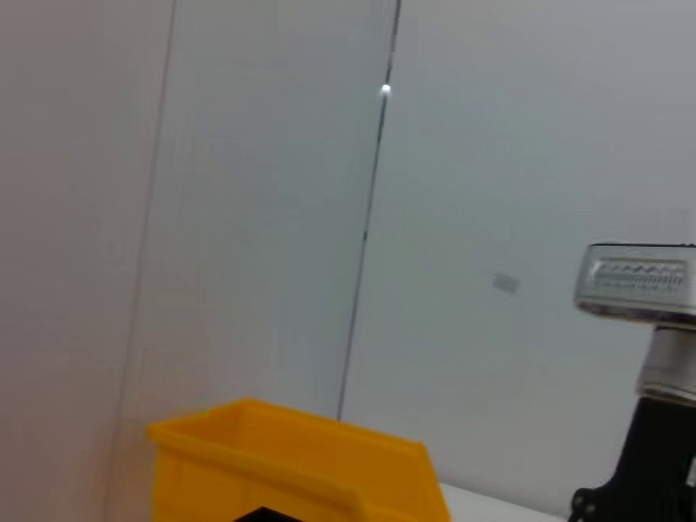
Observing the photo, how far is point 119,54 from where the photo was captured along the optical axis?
0.51 metres

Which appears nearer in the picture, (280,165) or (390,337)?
(280,165)

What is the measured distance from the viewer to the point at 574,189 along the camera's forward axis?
0.79 meters

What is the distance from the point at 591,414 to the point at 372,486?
333mm

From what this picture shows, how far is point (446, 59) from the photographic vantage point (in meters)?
0.86

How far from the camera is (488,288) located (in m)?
0.82

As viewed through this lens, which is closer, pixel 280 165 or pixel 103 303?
pixel 103 303

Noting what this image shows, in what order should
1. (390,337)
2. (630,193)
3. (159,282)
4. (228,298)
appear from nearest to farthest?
(159,282) → (228,298) → (630,193) → (390,337)

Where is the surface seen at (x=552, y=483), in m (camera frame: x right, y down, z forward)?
(0.250, 0.259, 0.787)

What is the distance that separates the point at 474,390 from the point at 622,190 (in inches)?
11.62

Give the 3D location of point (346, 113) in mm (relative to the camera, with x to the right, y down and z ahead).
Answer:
(8, -185, 817)

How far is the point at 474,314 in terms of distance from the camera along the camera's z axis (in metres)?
0.83

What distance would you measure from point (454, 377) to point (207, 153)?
43.1 cm

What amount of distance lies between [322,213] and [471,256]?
0.646 feet

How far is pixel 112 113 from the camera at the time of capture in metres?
0.51

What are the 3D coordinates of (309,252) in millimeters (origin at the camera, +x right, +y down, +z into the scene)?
(-37, -13, 787)

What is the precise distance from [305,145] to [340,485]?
1.364 feet

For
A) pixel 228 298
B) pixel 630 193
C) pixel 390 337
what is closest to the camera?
pixel 228 298

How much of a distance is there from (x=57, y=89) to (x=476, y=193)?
52.3 centimetres

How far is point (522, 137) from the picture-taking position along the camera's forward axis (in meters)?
0.81

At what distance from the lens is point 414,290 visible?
0.87 m

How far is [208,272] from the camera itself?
2.070 ft
